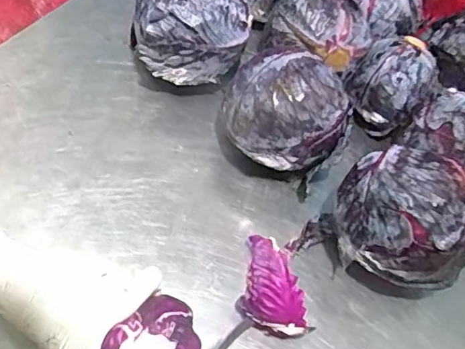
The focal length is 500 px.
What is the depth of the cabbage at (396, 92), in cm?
66.2
